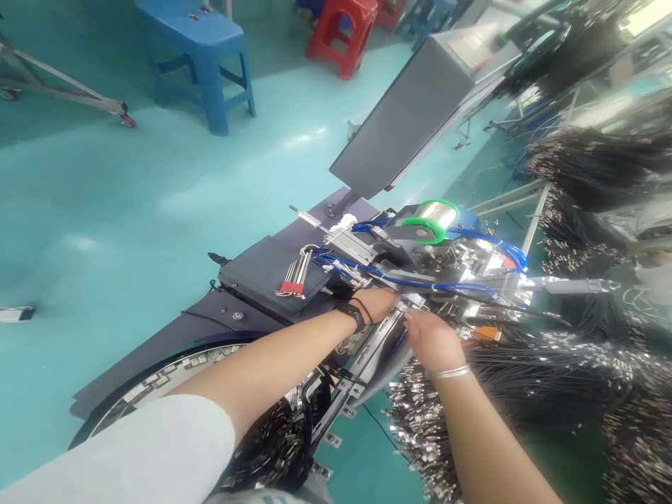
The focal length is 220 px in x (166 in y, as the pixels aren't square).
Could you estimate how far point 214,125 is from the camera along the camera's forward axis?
4.091 ft

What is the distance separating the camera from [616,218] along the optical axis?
1.146 m

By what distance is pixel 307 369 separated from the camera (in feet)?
0.916

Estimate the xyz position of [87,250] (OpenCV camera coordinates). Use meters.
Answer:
(-1.164, -0.013, 1.118)

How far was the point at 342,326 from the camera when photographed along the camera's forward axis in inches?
13.07

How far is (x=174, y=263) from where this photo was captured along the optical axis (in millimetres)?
1118

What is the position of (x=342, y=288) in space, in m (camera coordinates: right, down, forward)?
(0.019, 0.127, 0.584)

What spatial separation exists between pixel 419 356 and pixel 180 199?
1372mm

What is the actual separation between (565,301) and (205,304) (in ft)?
3.555

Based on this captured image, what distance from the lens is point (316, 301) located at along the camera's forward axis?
0.526 m

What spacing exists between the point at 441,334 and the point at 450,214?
225mm

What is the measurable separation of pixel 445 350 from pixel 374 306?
13.0 cm

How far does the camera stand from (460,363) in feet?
0.968

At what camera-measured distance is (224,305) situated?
0.600 m

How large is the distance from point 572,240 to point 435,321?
100.1 centimetres

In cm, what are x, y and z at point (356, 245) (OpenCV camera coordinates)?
(4.5, -1.8, 45.6)

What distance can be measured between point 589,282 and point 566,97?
3225mm

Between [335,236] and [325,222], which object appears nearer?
[335,236]

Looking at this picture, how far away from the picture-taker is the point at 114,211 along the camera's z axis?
1.083m
